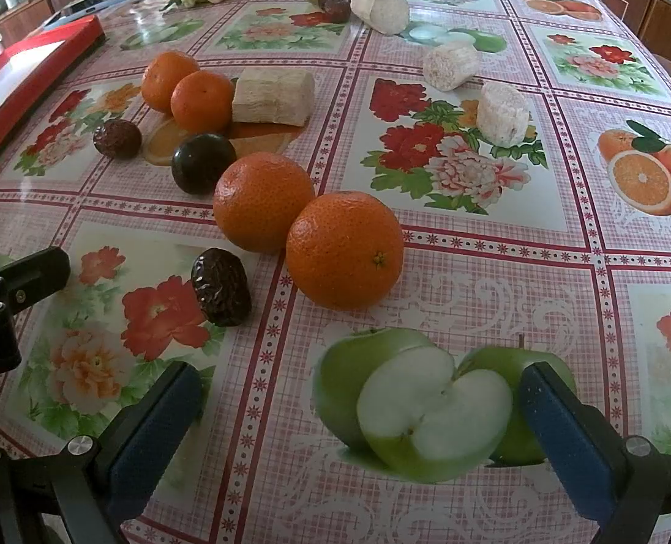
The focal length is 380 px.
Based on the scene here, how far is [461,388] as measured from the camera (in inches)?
4.30

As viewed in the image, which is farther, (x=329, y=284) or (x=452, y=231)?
(x=452, y=231)

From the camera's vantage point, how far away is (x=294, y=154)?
16.4 cm

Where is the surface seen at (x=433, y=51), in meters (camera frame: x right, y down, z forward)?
(0.052, -0.120, 0.174)

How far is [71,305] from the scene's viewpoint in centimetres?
13.0

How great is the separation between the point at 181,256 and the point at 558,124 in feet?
0.647

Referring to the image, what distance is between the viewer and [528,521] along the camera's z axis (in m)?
0.084

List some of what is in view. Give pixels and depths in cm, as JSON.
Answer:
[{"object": "dark plum", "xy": [202, 162], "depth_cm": 14.2}]

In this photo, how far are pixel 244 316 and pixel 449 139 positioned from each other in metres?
0.123

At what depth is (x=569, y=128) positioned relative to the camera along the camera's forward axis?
16.4 cm

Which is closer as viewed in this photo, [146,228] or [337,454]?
[337,454]

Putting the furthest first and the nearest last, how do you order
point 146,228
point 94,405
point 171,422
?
point 146,228, point 94,405, point 171,422

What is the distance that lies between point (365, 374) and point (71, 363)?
4.43 inches

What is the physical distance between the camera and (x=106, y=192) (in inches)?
6.34

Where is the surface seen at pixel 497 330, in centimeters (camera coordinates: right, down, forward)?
(5.4, 2.0, 11.8)

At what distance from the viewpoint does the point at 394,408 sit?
0.108 metres

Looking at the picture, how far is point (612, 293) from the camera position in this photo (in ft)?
0.383

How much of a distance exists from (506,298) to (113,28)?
1.454 ft
